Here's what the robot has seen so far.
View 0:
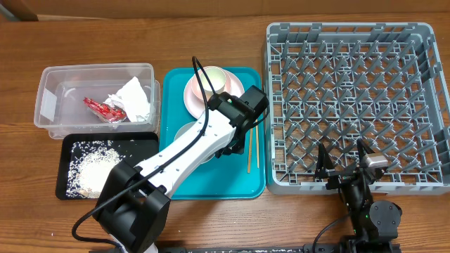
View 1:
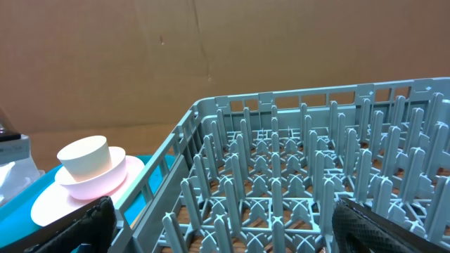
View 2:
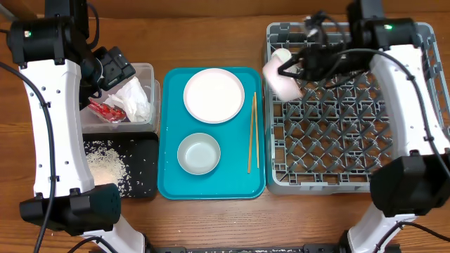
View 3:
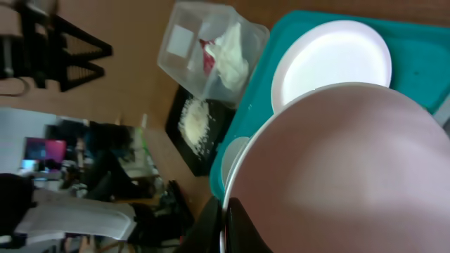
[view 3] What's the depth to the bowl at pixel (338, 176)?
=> Approximately 144 mm.
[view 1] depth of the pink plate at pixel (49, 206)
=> The pink plate at pixel (49, 206) sits about 374 mm away.
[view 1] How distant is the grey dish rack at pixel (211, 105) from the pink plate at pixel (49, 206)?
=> Straight line: 337 mm.
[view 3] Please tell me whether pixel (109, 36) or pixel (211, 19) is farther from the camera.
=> Pixel (109, 36) is further away.
